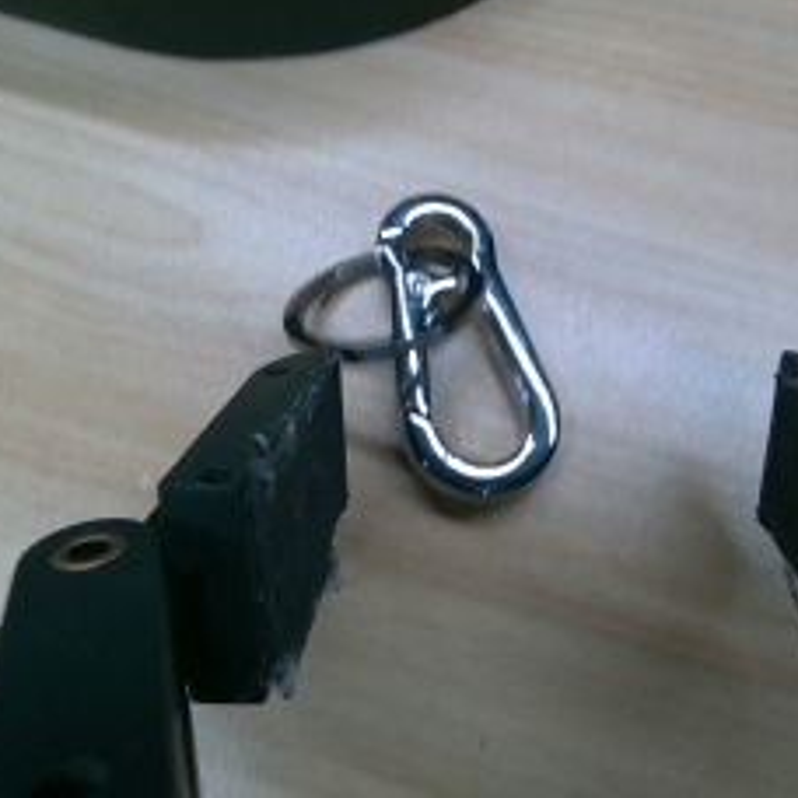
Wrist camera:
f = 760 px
[request] check: width of the silver carabiner clip < 1.3 inches? Format: JSON
[reply] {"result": true}
[request] Determine the length of the silver carabiner clip. In inches, please. Format: JSON
[reply] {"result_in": 2.0}
